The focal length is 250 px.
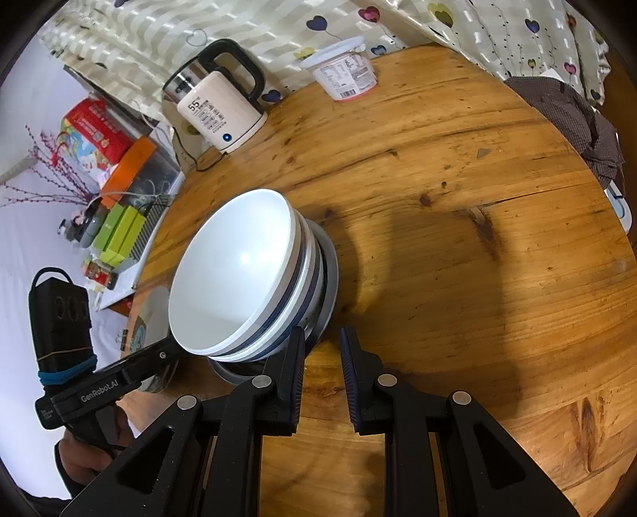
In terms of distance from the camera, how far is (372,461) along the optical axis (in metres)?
0.11

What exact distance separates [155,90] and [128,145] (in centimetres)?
24.3

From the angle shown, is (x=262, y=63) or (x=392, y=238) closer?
(x=392, y=238)

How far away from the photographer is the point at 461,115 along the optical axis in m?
0.19

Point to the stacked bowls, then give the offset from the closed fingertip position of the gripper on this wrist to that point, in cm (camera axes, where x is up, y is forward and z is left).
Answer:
[239, 271], offset (3.6, 4.8, 6.0)

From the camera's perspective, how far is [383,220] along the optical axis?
187 mm

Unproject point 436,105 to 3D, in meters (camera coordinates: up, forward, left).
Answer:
(0.195, 0.218, -0.140)

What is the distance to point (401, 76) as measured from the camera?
0.29 m

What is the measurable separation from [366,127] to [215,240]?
8.74 inches

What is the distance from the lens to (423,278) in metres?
0.15

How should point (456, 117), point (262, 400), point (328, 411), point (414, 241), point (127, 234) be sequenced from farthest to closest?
point (127, 234)
point (456, 117)
point (414, 241)
point (328, 411)
point (262, 400)

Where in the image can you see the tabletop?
(458,278)

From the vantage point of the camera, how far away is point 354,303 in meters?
0.17

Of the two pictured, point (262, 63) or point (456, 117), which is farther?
point (262, 63)

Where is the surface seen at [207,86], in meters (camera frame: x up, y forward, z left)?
(0.370, 0.352, 0.224)

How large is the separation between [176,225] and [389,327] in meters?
0.48

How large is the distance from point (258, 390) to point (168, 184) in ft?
2.90

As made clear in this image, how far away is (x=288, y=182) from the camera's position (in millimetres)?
287

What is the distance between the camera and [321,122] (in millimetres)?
328
